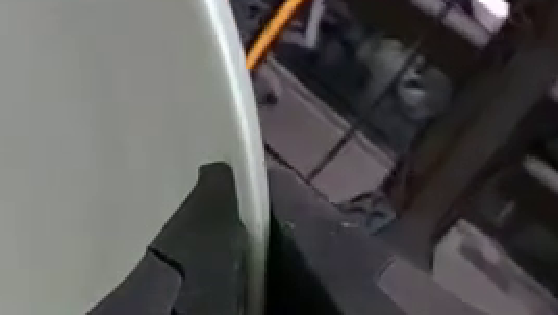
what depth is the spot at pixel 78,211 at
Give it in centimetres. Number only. 13.1
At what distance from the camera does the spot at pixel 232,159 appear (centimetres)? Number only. 8.9
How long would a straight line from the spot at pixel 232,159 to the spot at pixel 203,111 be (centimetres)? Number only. 0.9
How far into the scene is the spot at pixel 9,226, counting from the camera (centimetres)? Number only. 14.0
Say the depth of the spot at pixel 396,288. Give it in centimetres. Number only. 7.0
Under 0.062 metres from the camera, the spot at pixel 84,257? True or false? False.
